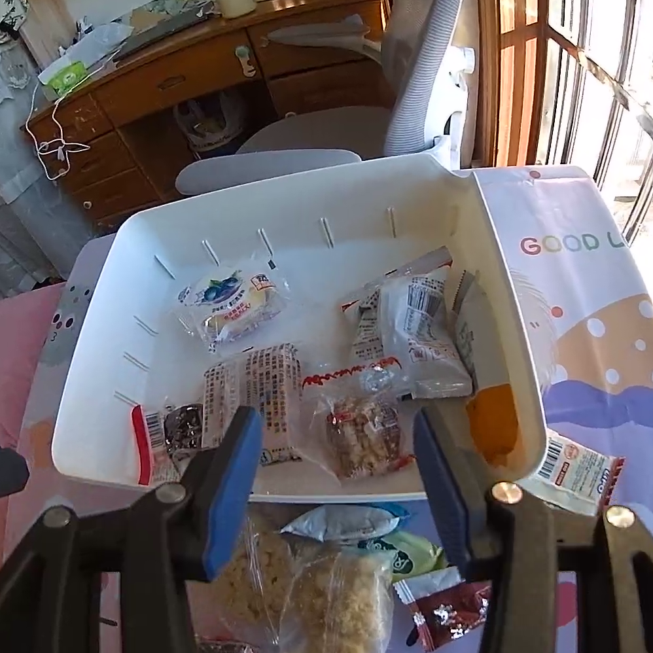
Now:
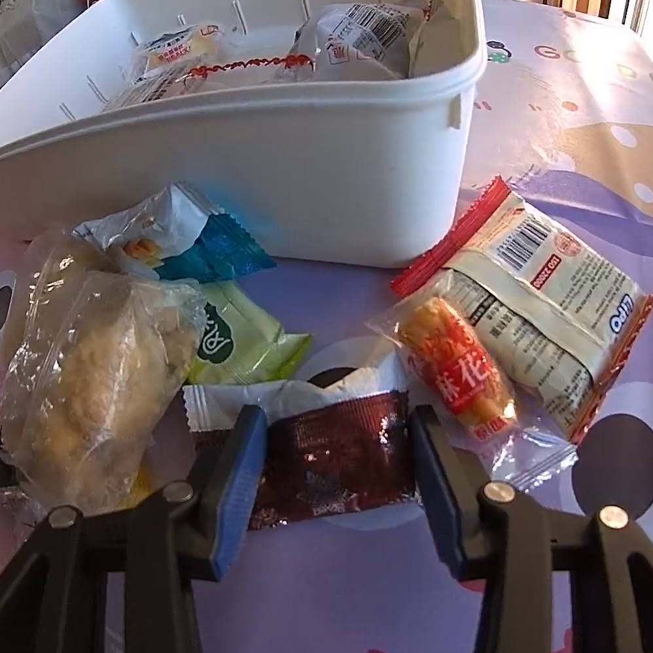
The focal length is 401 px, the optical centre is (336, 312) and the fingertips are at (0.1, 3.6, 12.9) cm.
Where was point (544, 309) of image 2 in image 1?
[563, 495]
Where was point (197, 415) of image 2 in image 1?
[406, 596]
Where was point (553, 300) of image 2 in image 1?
[568, 488]
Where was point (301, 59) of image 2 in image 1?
[390, 360]
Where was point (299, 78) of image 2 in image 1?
[394, 383]
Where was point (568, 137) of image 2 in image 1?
[560, 347]
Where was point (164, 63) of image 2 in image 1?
[229, 321]
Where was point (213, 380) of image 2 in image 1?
[407, 578]
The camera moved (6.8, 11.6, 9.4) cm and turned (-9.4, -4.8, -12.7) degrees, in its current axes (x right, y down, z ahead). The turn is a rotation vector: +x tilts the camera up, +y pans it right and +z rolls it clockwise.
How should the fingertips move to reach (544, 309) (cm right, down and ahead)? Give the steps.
Same point in image 1: (563, 495)
Lens distortion: too large to triangulate
Estimated depth ≈ 12.1 cm
Right of the camera ≈ 6.9 cm
Down from the camera ≈ -0.1 cm
Offset = (right, down, depth) - fingertips = (6.9, -0.1, 12.1) - (0.1, 3.6, 12.9) = (6.8, -3.7, -0.8) cm
Between the fingers? no
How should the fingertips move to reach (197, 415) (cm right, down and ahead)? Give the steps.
Same point in image 1: (406, 596)
Lens distortion: noticeable, but triangulation still works here
Without the rotation = (406, 596) rotated by (9.4, 4.8, 12.7) degrees = (380, 520)
Shift in x = 380 - 197 = 183 px
Pixels from centre = 380 - 336 = 44 px
Depth = (focal length · move right - pixels from centre · move ahead) / shift = (401 · 6.8 - 44 · 9.4) / 183 = (2726.8 - 413.6) / 183 = 2313.2 / 183 = 12.6 cm
Right of the camera ≈ -4.7 cm
Down from the camera ≈ 3.5 cm
Offset = (right, down, depth) - fingertips = (-4.7, 3.5, 12.6) - (0.1, 3.6, 12.9) = (-4.8, -0.1, -0.3) cm
Between the fingers? maybe
